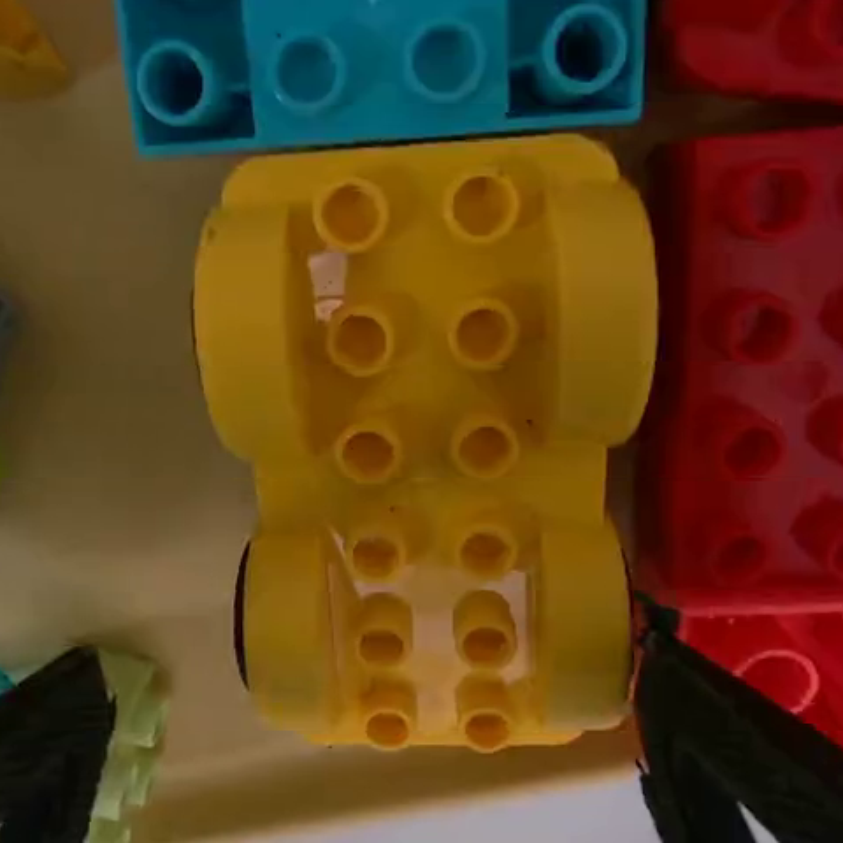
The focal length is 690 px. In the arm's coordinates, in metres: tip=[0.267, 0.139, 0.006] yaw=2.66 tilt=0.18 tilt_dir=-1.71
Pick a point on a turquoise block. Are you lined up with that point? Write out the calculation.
Turquoise block: at (380, 72)
Where the gripper would land: (373, 651)
Error right in the image ≈ 0.001 m
Error up in the image ≈ 0.078 m
Image right, in the arm's axes = (cos(yaw), sin(yaw)) = (cos(2.66), sin(2.66)) = (-0.886, 0.463)
Image up, in the arm's axes = (-sin(yaw), cos(yaw)) = (-0.463, -0.886)
Move = error right · image right + error up · image up = 0.001 · (-0.886, 0.463) + 0.078 · (-0.463, -0.886) = (-0.037, -0.069) m
Goal = tip + move = (0.267, 0.139) + (-0.037, -0.069) = (0.230, 0.070) m
Distance to move = √((-0.037)² + (-0.069)²) = 0.078 m
Lined up (within 0.02 m)? 0.078 ≥ 0.02, so no
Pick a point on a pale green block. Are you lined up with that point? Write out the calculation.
Pale green block: at (127, 757)
Where the gripper would land: (373, 651)
Error right in the image ≈ -0.045 m
Error up in the image ≈ -0.031 m
Image right, in the arm's axes = (cos(yaw), sin(yaw)) = (cos(2.66), sin(2.66)) = (-0.886, 0.463)
Image up, in the arm's axes = (-sin(yaw), cos(yaw)) = (-0.463, -0.886)
Move = error right · image right + error up · image up = -0.045 · (-0.886, 0.463) + (-0.031) · (-0.463, -0.886) = (0.054, 0.007) m
Goal = tip + move = (0.267, 0.139) + (0.054, 0.007) = (0.321, 0.146) m
Distance to move = √(0.054² + 0.007²) = 0.054 m
Lined up (within 0.02 m)? 0.054 ≥ 0.02, so no
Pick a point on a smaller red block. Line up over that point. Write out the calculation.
Smaller red block: at (792, 675)
Where the gripper would land: (373, 651)
Error right in the image ≈ 0.065 m
Error up in the image ≈ -0.007 m
Image right, in the arm's axes = (cos(yaw), sin(yaw)) = (cos(2.66), sin(2.66)) = (-0.886, 0.463)
Image up, in the arm's axes = (-sin(yaw), cos(yaw)) = (-0.463, -0.886)
Move = error right · image right + error up · image up = 0.065 · (-0.886, 0.463) + (-0.007) · (-0.463, -0.886) = (-0.054, 0.036) m
Goal = tip + move = (0.267, 0.139) + (-0.054, 0.036) = (0.213, 0.175) m
Distance to move = √((-0.054)² + 0.036²) = 0.065 m
Lined up before moving (within 0.02 m)? 0.065 ≥ 0.02, so no
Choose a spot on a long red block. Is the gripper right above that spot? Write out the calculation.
Long red block: at (792, 352)
Where the gripper would land: (373, 651)
Error right in the image ≈ 0.055 m
Error up in the image ≈ 0.043 m
Image right, in the arm's axes = (cos(yaw), sin(yaw)) = (cos(2.66), sin(2.66)) = (-0.886, 0.463)
Image up, in the arm's axes = (-sin(yaw), cos(yaw)) = (-0.463, -0.886)
Move = error right · image right + error up · image up = 0.055 · (-0.886, 0.463) + 0.043 · (-0.463, -0.886) = (-0.069, -0.013) m
Goal = tip + move = (0.267, 0.139) + (-0.069, -0.013) = (0.198, 0.126) m
Distance to move = √((-0.069)² + (-0.013)²) = 0.070 m
Lined up (within 0.02 m)? 0.070 ≥ 0.02, so no
